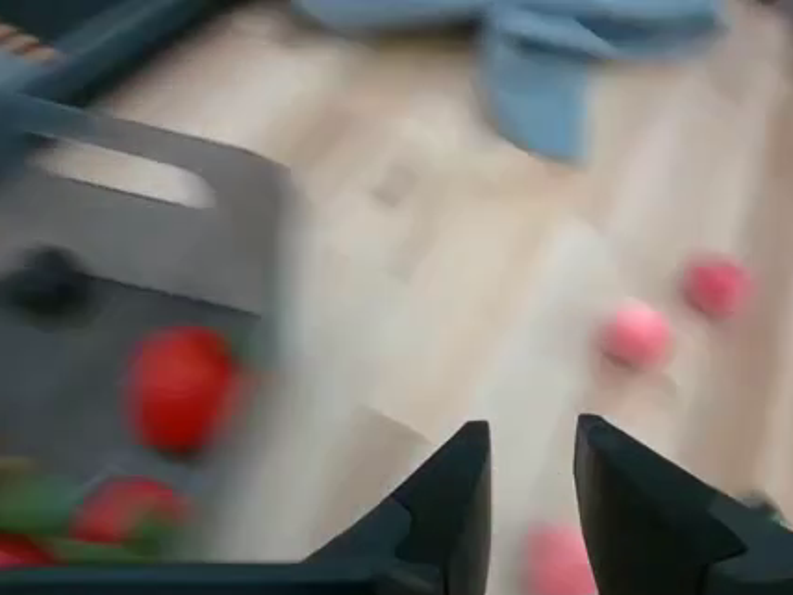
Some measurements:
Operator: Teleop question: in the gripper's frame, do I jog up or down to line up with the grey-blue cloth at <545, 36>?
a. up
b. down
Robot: a
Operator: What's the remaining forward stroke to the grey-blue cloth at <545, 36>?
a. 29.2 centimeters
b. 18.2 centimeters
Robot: a
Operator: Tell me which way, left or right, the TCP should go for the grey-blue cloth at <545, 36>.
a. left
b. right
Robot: b
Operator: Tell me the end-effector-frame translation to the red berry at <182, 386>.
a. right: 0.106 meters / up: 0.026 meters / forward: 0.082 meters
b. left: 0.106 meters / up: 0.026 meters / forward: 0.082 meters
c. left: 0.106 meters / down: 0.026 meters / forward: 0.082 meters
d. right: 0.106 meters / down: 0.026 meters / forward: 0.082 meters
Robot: c
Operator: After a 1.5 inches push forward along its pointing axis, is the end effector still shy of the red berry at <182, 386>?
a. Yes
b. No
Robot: a
